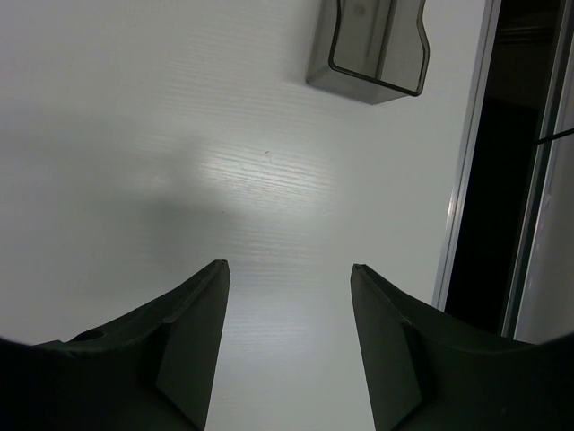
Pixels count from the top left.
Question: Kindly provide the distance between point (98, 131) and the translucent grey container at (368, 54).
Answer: 24 centimetres

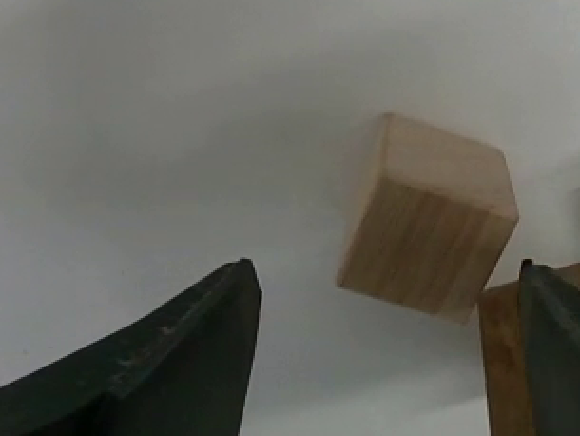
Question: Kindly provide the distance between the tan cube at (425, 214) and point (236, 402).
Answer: 5 centimetres

